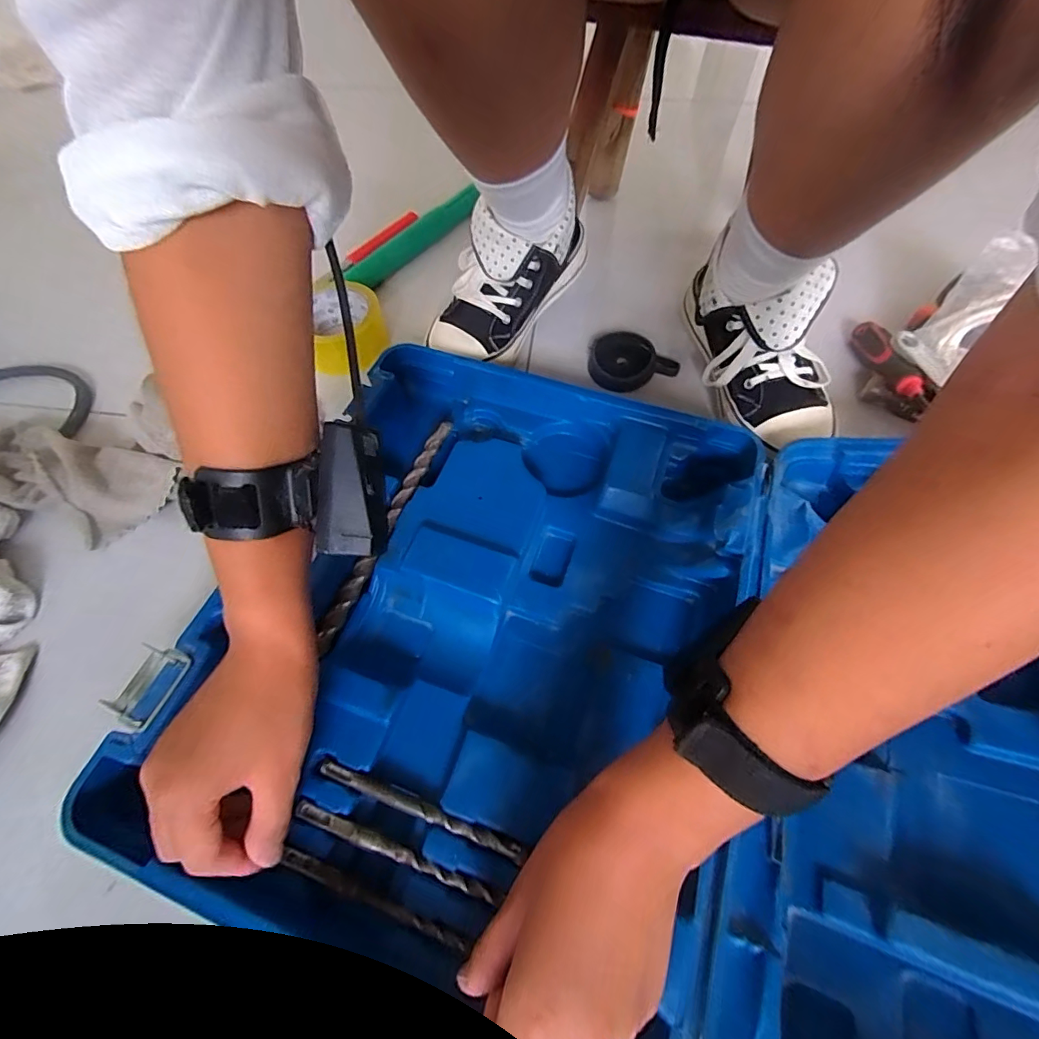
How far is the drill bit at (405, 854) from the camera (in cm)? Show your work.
Edges: (295, 808), (500, 898)
True size ~ 13.4 cm
Apparent size = sqrt((500 - 295)**2 + (898 - 808)**2) = 224 px
Focal length ~ 460 px
Depth = focal length * true size / apparent size = 460 * 13.4 / 224 = 27.5 cm
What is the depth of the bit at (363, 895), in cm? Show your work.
Edges: (283, 854), (468, 949)
True size ~ 12.0 cm
Apparent size = sqrt((468 - 283)**2 + (949 - 854)**2) = 208 px
Depth = focal length * true size / apparent size = 460 * 12.0 / 208 = 26.5 cm
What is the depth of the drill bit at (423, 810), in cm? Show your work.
Edges: (320, 763), (527, 857)
True size ~ 14.2 cm
Apparent size = sqrt((527 - 320)**2 + (857 - 763)**2) = 227 px
Depth = focal length * true size / apparent size = 460 * 14.2 / 227 = 28.8 cm
